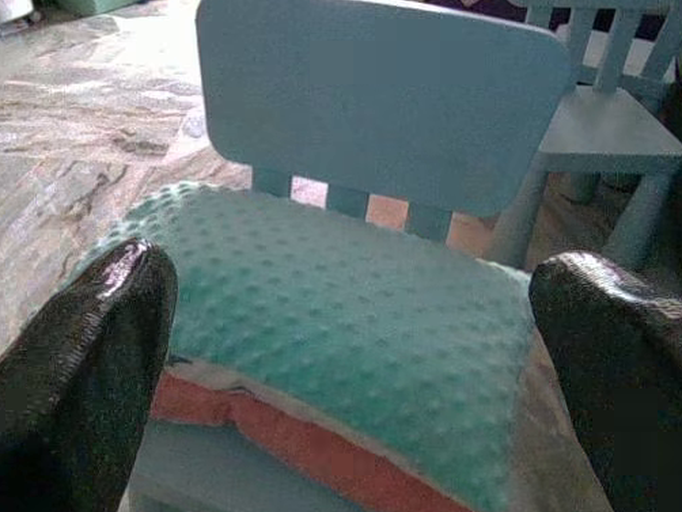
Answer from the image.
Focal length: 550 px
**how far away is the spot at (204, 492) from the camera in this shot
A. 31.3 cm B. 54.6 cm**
B

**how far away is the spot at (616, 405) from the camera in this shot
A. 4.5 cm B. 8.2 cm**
B

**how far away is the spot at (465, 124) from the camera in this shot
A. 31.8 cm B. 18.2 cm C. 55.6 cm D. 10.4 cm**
C

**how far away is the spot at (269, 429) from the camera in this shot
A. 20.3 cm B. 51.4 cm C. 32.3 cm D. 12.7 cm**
B

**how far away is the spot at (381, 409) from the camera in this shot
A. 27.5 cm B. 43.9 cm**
B

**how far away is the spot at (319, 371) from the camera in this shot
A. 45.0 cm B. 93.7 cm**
A

